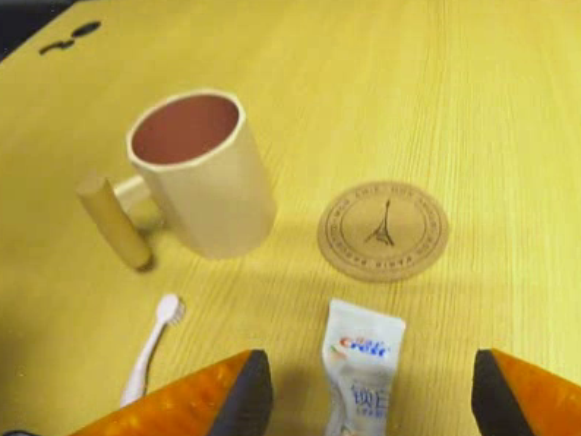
Can you see whether the point at (287, 305) or the point at (534, 9) is farther from the camera?
The point at (534, 9)

How far is the point at (534, 9) to the point at (300, 107) in cm? Roughly is fine. Say it as you would aloud.
Thirty-six centimetres

please estimate depth for the point at (201, 347)
I need it in cm. Roughly is fine. Say it as you would aloud.
Twenty-eight centimetres

How far back from the lens is the point at (91, 384) in cm? Roughly is fine. Say it as you would aloud.
Twenty-eight centimetres

Order the point at (50, 302) and the point at (277, 76) by distance to the camera: which is closest?
The point at (50, 302)

